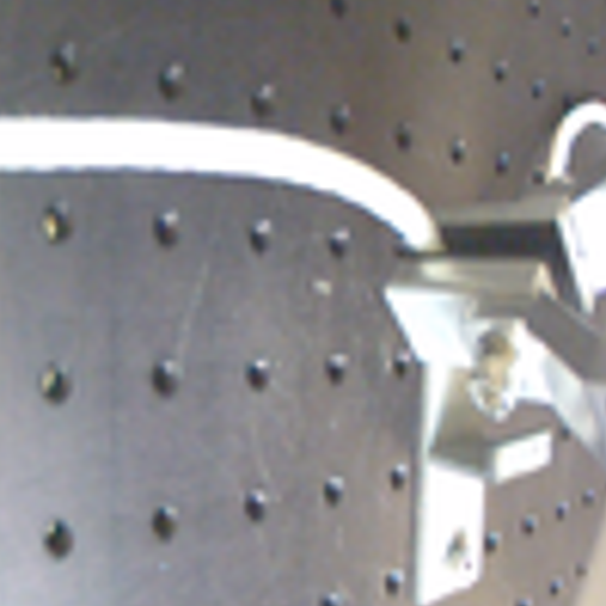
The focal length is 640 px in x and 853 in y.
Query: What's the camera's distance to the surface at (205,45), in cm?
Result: approx. 13.8 centimetres
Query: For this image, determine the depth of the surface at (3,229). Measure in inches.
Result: approx. 4.4 inches
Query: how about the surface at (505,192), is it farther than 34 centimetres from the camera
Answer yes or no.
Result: no
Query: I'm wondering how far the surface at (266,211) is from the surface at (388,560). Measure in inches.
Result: approx. 3.3 inches
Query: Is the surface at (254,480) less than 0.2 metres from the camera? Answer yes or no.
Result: yes
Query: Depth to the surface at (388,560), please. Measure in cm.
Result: approx. 17.7 centimetres
